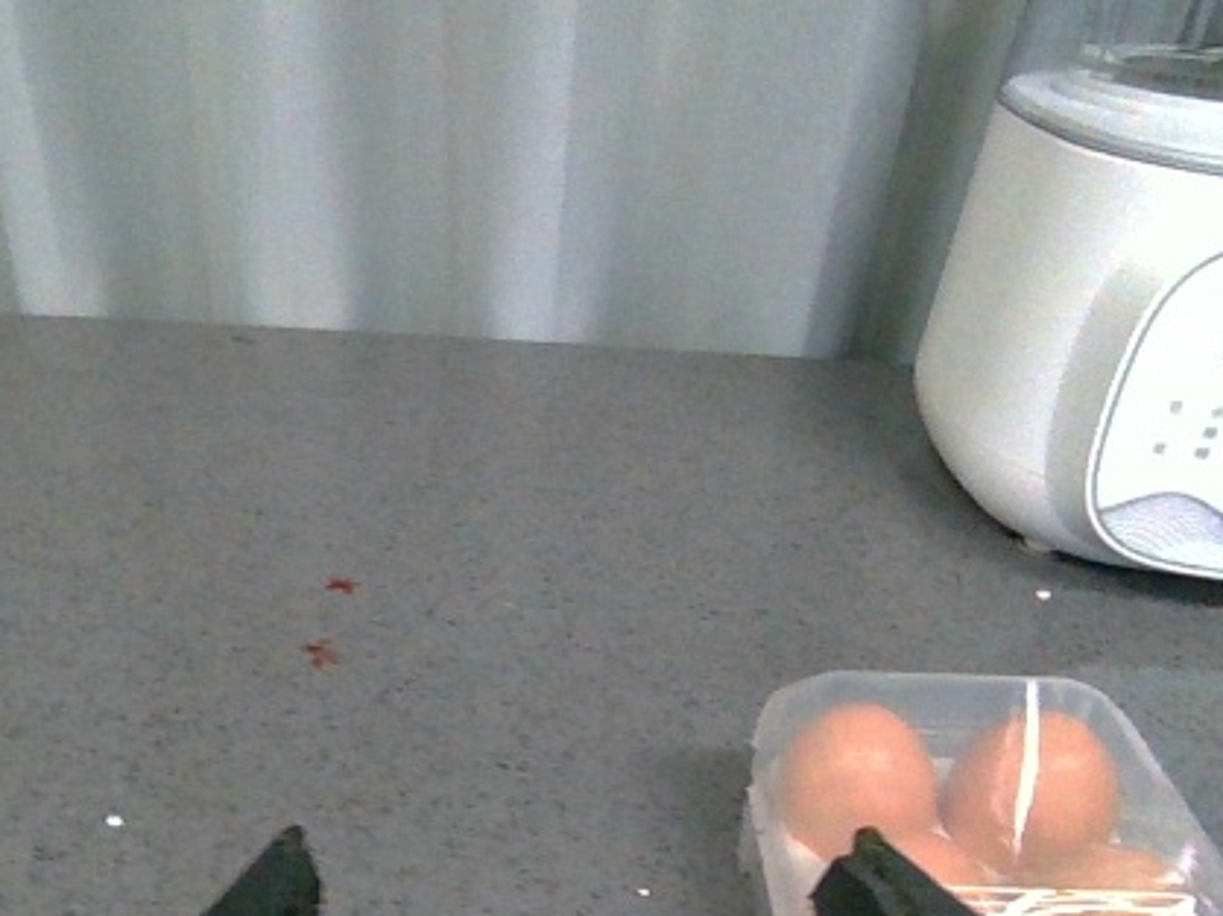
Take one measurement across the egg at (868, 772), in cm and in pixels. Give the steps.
Physical span ≈ 4.0 cm
Opposite edges: (779, 798), (928, 755)
Span in pixels = √((928 − 779)² + (798 − 755)²) = 155 px
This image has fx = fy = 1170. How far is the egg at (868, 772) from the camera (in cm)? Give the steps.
Distance = focal length × physical span / span in pixels = 1170 × 4.0 / 155 = 30.2 cm
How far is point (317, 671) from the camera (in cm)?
41.5
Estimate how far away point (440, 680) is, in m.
0.41
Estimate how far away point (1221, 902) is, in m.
0.26
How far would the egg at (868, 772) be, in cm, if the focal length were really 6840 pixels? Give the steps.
Distance = focal length × physical span / span in pixels = 6840 × 4.0 / 155 = 176.5 cm
